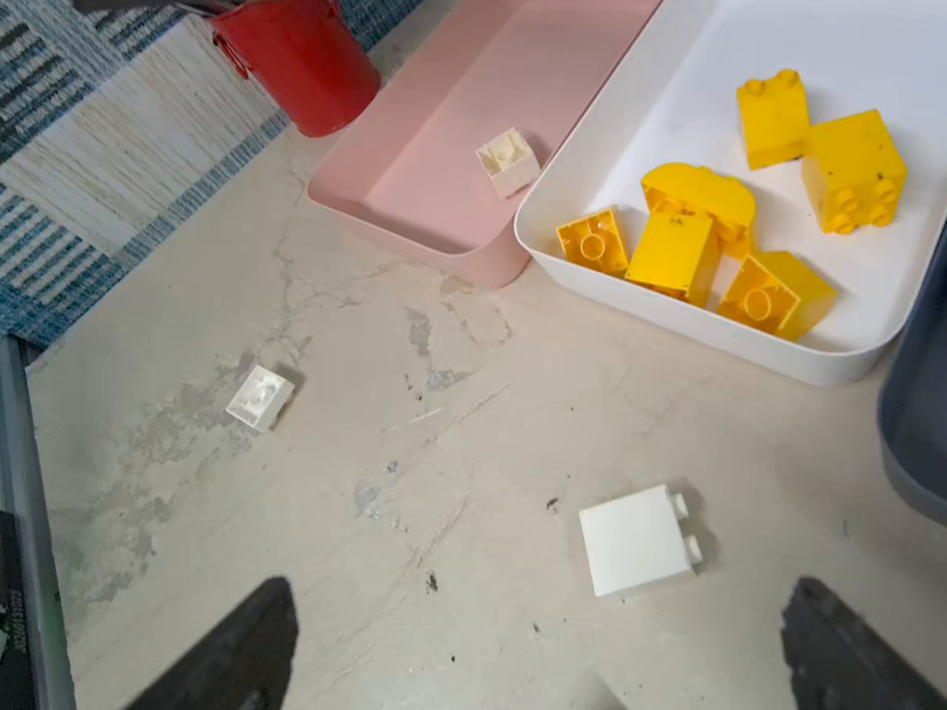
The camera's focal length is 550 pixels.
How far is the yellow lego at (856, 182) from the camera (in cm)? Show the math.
Physical span ~ 4.8 cm
Edges: (839, 118), (868, 223)
Span in pixels = sqrt((868 - 839)**2 + (223 - 118)**2) = 109 px
Depth = focal length * physical span / span in pixels = 550 * 4.8 / 109 = 24.2 cm
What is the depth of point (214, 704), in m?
0.072
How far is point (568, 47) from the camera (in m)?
0.431
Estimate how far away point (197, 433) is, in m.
0.359
